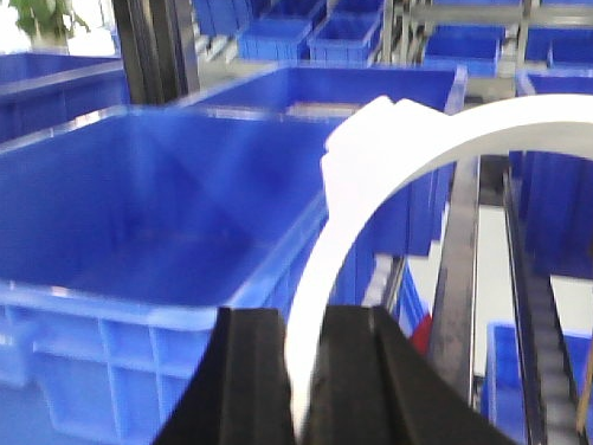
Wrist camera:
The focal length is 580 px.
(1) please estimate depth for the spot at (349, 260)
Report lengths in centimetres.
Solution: 53.9 cm
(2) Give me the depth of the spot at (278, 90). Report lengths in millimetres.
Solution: 1072 mm
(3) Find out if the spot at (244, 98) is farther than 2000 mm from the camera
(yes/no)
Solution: no
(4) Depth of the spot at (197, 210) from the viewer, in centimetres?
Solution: 72.0 cm
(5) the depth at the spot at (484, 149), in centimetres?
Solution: 11.7 cm
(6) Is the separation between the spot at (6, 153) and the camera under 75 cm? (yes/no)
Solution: yes
